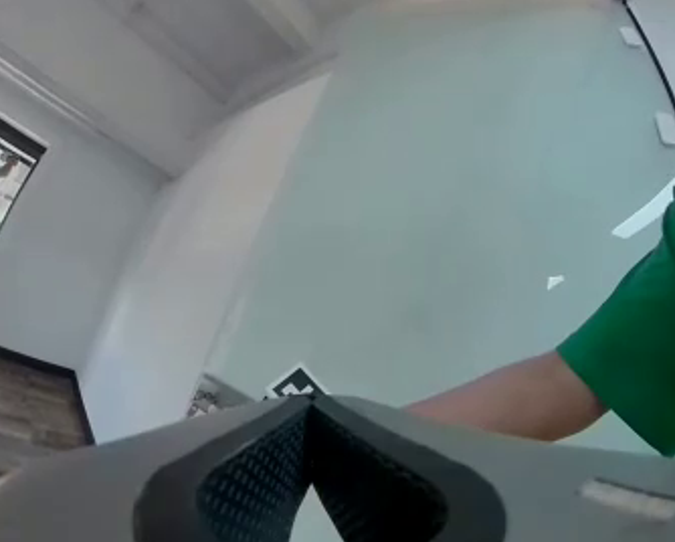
The picture puts point column 318, row 3 at a depth of 1.87 m.
The picture puts point column 142, row 35 at a depth of 2.00 m.
The picture puts point column 65, row 330 at a depth of 1.91 m.
The picture puts point column 87, row 308 at a depth of 2.05 m.
The picture puts point column 91, row 89 at a depth of 1.80 m.
The picture puts point column 41, row 387 at a depth of 1.54 m.
The depth at point column 61, row 399 is 1.58 m.
